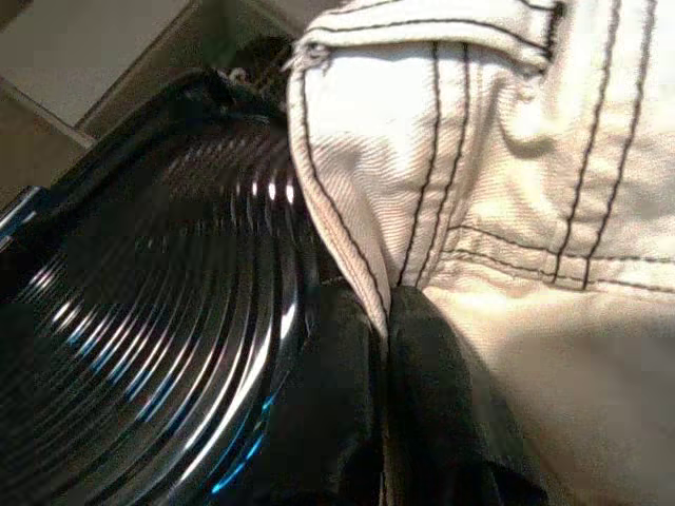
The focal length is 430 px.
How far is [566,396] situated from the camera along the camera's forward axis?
0.085 meters

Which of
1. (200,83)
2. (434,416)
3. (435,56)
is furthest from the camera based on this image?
(200,83)

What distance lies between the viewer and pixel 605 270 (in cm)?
8.9

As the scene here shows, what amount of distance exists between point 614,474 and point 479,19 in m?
0.086

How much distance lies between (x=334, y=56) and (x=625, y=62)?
54mm

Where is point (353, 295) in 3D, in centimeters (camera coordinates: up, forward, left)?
(-0.8, 8.0, -0.2)

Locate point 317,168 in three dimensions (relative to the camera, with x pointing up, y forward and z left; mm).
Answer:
(17, 85, 5)

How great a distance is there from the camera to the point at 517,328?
0.299ft

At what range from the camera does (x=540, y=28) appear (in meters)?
0.077

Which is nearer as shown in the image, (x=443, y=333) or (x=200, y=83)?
(x=443, y=333)

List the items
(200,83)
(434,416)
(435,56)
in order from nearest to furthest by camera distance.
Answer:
1. (434,416)
2. (435,56)
3. (200,83)

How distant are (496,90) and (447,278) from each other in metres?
0.041

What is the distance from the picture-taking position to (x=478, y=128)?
0.277 ft

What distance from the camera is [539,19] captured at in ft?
0.252

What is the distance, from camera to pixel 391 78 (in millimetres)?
86

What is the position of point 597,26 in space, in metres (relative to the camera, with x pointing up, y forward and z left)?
(0.040, 0.077, -0.046)

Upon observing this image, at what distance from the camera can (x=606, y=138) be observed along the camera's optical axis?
0.273 feet

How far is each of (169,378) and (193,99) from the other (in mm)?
323

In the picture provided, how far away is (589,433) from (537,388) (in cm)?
1.2

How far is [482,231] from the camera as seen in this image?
0.309ft

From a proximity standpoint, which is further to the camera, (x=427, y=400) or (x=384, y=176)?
(x=384, y=176)

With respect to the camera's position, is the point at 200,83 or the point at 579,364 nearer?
the point at 579,364

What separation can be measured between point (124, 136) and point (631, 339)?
20.19 inches
